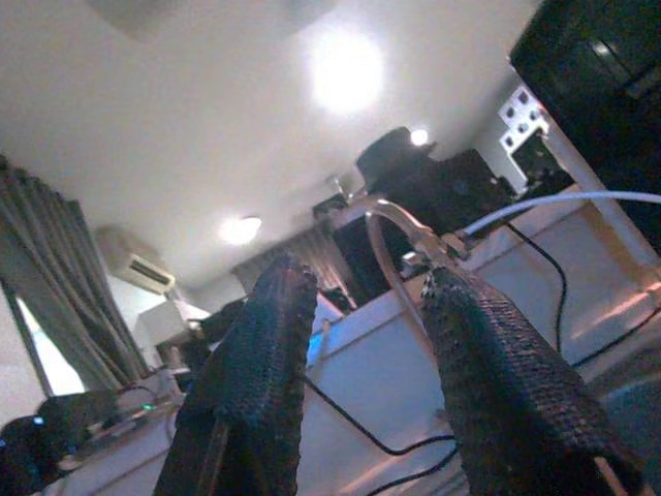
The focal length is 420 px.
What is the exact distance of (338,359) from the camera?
0.565 meters

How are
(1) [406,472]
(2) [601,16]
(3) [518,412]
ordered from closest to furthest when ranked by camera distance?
1. (3) [518,412]
2. (2) [601,16]
3. (1) [406,472]

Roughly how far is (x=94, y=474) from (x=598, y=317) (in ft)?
2.324

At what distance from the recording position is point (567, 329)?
58.4 cm

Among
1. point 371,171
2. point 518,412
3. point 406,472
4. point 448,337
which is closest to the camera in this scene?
point 518,412

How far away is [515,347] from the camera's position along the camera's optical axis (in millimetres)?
68

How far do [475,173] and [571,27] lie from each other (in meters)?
0.261

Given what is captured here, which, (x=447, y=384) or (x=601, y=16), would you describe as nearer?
(x=447, y=384)

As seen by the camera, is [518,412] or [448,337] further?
[448,337]

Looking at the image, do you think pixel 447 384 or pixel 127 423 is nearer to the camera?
pixel 447 384

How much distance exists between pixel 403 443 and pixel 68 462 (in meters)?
0.406

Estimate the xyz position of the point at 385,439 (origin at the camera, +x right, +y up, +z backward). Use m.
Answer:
(0.071, -0.253, -0.546)

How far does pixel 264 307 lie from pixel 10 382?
127.4cm

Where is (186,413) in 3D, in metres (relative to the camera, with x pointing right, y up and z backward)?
(-0.023, -0.026, -0.064)

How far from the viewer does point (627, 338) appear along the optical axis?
1.836 ft

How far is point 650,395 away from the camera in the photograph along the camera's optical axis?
44.9 cm

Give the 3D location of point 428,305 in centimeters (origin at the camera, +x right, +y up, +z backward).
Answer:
(2.3, -1.4, -9.9)

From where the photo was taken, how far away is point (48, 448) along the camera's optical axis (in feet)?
1.877

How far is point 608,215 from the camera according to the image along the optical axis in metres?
0.543

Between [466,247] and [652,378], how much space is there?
0.284 m

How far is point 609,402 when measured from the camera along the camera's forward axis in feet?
1.522

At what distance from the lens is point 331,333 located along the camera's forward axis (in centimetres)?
55.8
